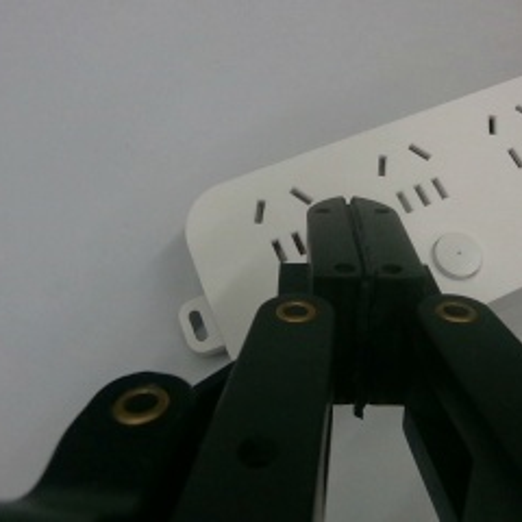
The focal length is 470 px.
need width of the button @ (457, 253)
1.5 centimetres

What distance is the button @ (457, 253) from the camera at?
14.2 centimetres

